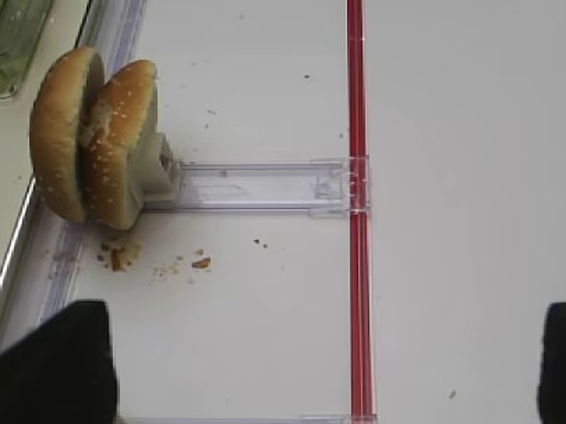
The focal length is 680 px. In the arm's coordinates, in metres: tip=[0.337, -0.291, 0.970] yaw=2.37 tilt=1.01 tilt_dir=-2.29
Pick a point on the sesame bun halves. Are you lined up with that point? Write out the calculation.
Sesame bun halves: at (95, 138)
Where the gripper would land if lowered vertically: below the picture
Error right in the picture ≈ -0.124 m
Error up in the picture ≈ 0.164 m
Picture right, in the arm's axes = (cos(yaw), sin(yaw)) = (cos(2.37), sin(2.37)) = (-0.717, 0.697)
Picture up, in the arm's axes = (-sin(yaw), cos(yaw)) = (-0.697, -0.717)
Move = error right × picture right + error up × picture up = -0.124 × (-0.717, 0.697) + 0.164 × (-0.697, -0.717) = (-0.025, -0.204) m
Goal = tip + move = (0.337, -0.291) + (-0.025, -0.204) = (0.312, -0.495) m
Distance to move = √((-0.025)² + (-0.204)²) = 0.206 m
Lined up (within 0.02 m)? 0.206 ≥ 0.02, so no
